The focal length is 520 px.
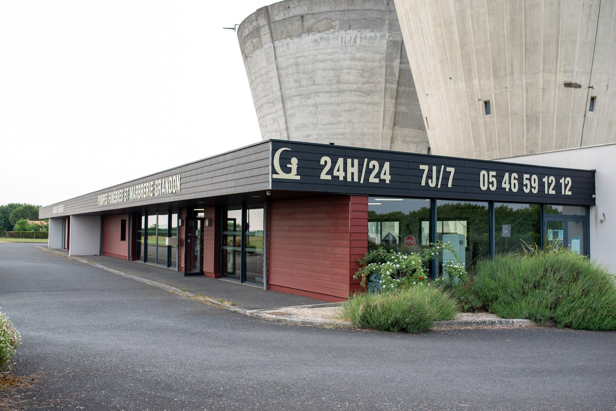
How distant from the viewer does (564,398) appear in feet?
17.4

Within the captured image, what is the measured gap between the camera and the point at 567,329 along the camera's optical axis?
30.9ft

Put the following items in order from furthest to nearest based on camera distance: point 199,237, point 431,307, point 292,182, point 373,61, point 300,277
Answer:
point 373,61
point 199,237
point 300,277
point 292,182
point 431,307

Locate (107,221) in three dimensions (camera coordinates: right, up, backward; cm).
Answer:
(-1296, -106, -3328)

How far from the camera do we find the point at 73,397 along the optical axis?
504cm

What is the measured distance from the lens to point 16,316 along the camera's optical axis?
9.83 meters

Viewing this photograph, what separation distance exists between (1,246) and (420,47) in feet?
130

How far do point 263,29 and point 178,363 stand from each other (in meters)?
38.1

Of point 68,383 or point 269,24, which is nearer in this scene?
point 68,383

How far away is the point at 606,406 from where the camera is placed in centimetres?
506

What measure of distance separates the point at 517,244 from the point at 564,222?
2332 millimetres

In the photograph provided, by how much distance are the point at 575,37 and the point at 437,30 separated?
18.2 ft

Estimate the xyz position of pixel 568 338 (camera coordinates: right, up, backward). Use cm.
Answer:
(434, -222, -860)

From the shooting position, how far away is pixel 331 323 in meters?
9.15

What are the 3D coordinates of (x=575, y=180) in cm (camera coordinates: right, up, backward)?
(816, 76, -1574)

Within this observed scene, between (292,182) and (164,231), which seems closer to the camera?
(292,182)

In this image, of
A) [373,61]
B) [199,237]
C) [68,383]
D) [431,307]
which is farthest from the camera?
[373,61]

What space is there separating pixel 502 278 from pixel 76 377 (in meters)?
8.32

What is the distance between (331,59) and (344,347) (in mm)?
33310

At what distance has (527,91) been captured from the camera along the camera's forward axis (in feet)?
69.4

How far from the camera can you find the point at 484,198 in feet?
45.1

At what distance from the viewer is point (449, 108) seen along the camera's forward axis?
2333cm
